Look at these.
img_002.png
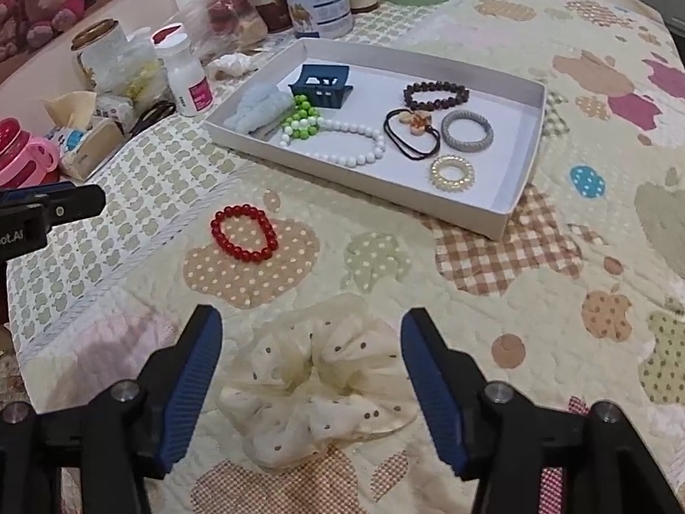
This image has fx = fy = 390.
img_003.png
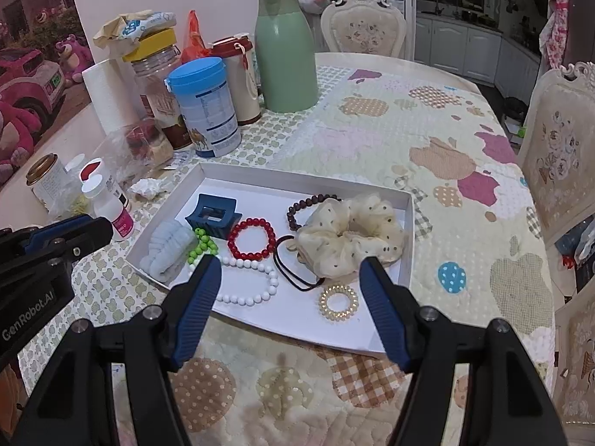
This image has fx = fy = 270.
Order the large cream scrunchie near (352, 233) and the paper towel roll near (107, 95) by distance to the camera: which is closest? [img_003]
the large cream scrunchie
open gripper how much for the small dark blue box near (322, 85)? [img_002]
7.1 cm
